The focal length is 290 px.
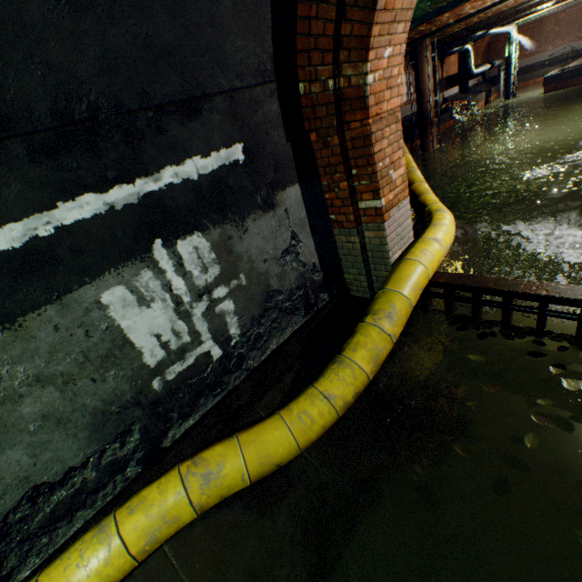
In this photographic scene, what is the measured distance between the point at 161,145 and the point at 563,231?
17020 mm

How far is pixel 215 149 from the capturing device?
2.48 meters

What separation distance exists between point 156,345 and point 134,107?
1766 mm

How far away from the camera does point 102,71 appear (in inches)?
69.9

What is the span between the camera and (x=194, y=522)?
2428mm

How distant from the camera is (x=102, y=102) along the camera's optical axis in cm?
184

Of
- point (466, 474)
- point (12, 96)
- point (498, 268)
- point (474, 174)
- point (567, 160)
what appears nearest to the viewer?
point (12, 96)

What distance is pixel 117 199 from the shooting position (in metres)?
2.06

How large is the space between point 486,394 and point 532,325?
4.10ft

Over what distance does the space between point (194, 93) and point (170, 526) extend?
10.7ft

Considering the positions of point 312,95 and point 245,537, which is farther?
point 312,95

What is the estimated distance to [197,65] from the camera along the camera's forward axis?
7.10ft

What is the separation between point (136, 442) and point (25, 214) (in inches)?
75.3

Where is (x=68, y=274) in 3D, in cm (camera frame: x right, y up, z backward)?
(-149, 11, -195)

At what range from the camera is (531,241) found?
1352 cm

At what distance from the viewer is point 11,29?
56.7 inches

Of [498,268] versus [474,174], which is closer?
[498,268]

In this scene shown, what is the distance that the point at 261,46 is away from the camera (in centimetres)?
248

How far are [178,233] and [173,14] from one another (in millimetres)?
1436

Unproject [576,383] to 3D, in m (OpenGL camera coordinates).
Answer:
(2.47, -0.80, -2.52)

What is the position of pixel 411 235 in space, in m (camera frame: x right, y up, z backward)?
(1.61, 0.73, -3.88)

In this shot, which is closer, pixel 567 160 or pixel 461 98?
pixel 567 160

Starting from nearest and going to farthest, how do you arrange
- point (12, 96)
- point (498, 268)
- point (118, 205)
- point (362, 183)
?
1. point (12, 96)
2. point (118, 205)
3. point (362, 183)
4. point (498, 268)
